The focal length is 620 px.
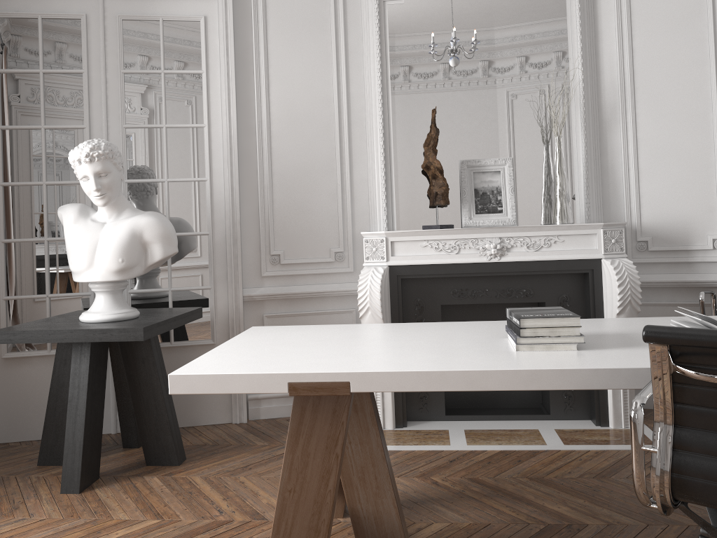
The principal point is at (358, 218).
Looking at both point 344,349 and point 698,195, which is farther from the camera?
point 698,195

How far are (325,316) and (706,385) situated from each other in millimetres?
2837

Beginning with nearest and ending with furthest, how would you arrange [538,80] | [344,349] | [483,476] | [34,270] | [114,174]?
[344,349], [483,476], [114,174], [34,270], [538,80]

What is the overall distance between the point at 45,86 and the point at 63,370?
1677mm

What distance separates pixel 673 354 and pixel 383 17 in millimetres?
3148

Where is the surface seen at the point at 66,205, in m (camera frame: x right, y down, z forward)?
(-1.54, -0.07, 3.27)

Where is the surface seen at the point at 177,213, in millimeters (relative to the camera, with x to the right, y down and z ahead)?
(-1108, -33, 3788)

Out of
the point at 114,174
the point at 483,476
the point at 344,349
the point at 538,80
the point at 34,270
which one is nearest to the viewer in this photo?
the point at 344,349

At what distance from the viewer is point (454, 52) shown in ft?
13.0

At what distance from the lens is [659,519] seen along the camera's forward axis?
237 centimetres

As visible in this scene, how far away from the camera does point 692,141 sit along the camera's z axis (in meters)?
3.70

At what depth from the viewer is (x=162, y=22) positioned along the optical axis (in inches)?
149

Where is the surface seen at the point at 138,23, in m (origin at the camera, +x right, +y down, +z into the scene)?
(-1.35, -1.19, 3.78)

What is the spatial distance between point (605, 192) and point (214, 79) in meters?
2.54

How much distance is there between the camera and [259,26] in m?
3.96

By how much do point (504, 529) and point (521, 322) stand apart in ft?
3.07

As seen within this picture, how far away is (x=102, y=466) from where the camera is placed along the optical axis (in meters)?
3.15

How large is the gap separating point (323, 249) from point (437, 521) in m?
1.92

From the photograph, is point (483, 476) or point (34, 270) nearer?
point (483, 476)

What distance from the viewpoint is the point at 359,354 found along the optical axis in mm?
2008

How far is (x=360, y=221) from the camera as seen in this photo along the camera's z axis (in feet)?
13.2

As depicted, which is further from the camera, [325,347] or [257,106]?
[257,106]

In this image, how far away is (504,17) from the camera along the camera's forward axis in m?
3.93
